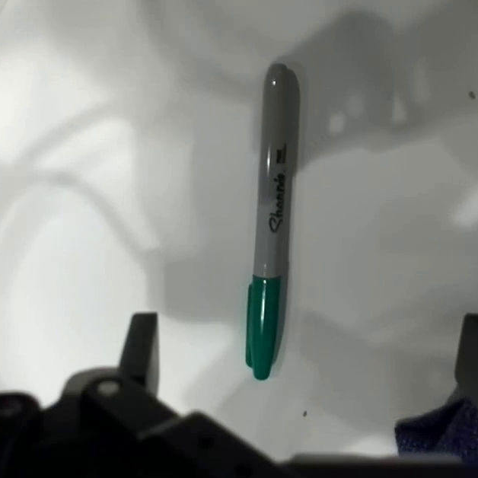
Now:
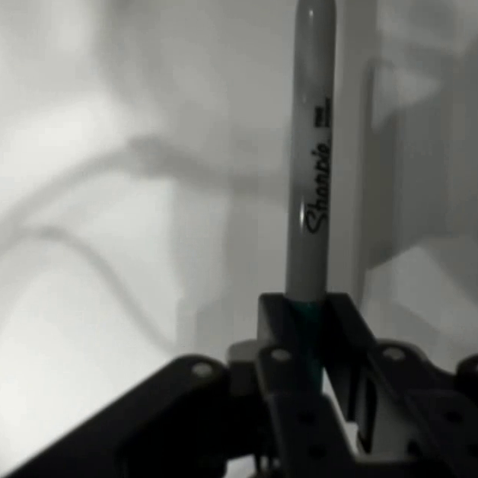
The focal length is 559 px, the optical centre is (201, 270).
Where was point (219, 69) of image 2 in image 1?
[202, 130]
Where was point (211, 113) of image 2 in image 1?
[195, 165]
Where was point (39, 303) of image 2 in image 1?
[44, 316]
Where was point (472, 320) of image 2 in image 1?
[406, 336]
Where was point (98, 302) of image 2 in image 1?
[95, 317]
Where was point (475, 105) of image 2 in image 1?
[413, 165]
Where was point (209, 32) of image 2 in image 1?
[195, 99]
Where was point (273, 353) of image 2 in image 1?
on the gripper
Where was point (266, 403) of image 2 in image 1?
on the gripper
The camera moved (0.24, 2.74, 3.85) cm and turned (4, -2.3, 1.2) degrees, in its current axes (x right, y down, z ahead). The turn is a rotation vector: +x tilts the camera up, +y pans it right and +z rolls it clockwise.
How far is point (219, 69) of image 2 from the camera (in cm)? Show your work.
Match in image 1: (202, 130)
Lens distortion: small
Corrected for the turn = (202, 130) rotated by (-4, 2.3, -1.2) degrees = (222, 171)
Disparity in y = 171 − 69 = 102 px
Pixels from centre = 171 − 270 = -99 px
Depth = (focal length × move down − pixels from centre × move ahead) ÷ disparity = (559 × 2.74 − (-99) × 3.85) ÷ 102 = (1531.66 − (-381.15)) ÷ 102 = 1912.81 ÷ 102 = 18.8 cm
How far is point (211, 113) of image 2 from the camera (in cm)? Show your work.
Match in image 1: (195, 165)
Lens distortion: small
Corrected for the turn = (195, 165) rotated by (-4, 2.3, -1.2) degrees = (216, 205)
Disparity in y = 205 − 113 = 92 px
Pixels from centre = 205 − 270 = -65 px
Depth = (focal length × move down − pixels from centre × move ahead) ÷ disparity = (559 × 2.74 − (-65) × 3.85) ÷ 92 = (1531.66 − (-250.25)) ÷ 92 = 1781.91 ÷ 92 = 19.4 cm
